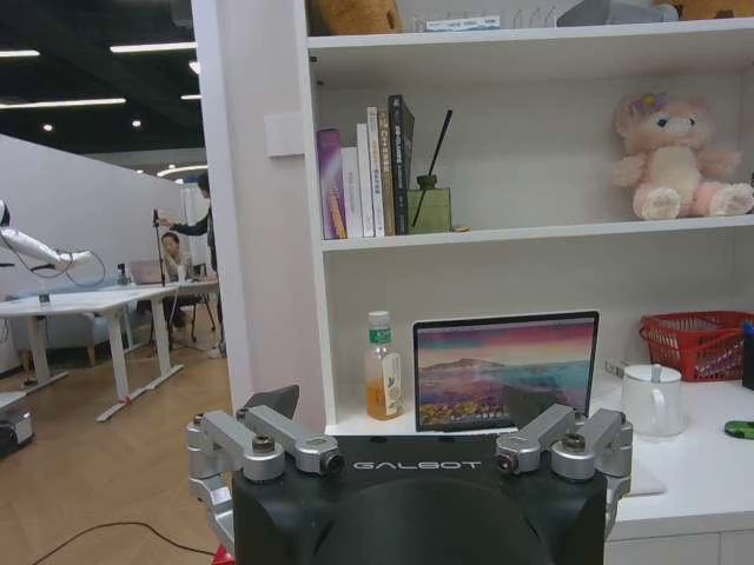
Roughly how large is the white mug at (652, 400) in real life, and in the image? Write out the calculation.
Real span: about 11.3 cm
Opposite edges: (652, 365), (652, 436)
Span in the image = 436 - 365 = 71 px
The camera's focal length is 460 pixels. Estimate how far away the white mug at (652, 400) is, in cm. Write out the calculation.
Depth = focal length * real span / span in the image = 460 * 11.3 / 71 = 73.2 cm
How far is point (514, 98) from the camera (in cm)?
103.0
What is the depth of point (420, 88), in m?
1.022
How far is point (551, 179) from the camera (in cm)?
105.9
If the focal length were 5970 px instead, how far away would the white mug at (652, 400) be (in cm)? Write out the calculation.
Depth = focal length * real span / span in the image = 5970 * 11.3 / 71 = 950.2 cm
